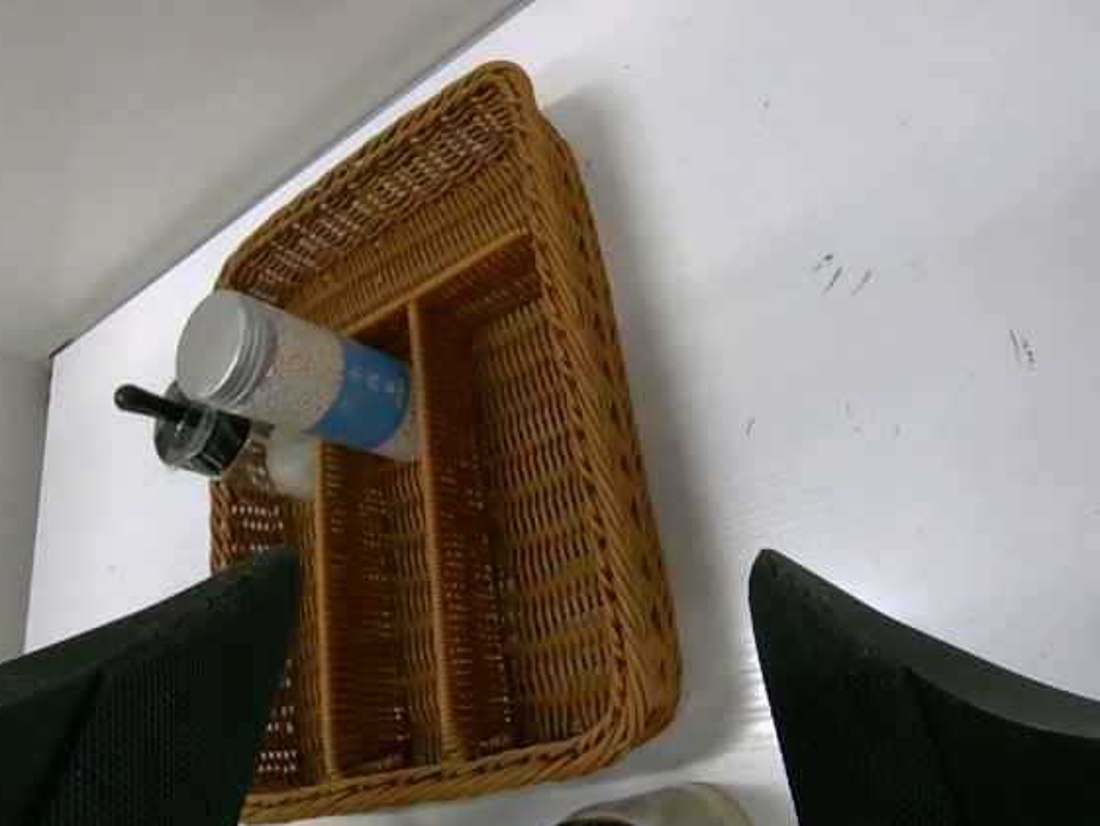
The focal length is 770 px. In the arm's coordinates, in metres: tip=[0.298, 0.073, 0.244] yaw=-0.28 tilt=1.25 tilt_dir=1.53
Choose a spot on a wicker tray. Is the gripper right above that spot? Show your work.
Wicker tray: at (485, 648)
Spot straight below the gripper: (854, 640)
Error right in the picture ≈ -0.175 m
Error up in the picture ≈ 0.002 m
Picture right, in the arm's axes = (cos(yaw), sin(yaw)) = (cos(-0.28), sin(-0.28)) = (0.961, -0.276)
Picture up, in the arm's axes = (-sin(yaw), cos(yaw)) = (0.276, 0.961)
Move = error right × picture right + error up × picture up = -0.175 × (0.961, -0.276) + 0.002 × (0.276, 0.961) = (-0.168, 0.050) m
Target = tip + move = (0.298, 0.073) + (-0.168, 0.050) = (0.130, 0.123) m
Distance to move = √((-0.168)² + 0.050²) = 0.175 m
Lined up (within 0.02 m)? 0.175 ≥ 0.02, so no
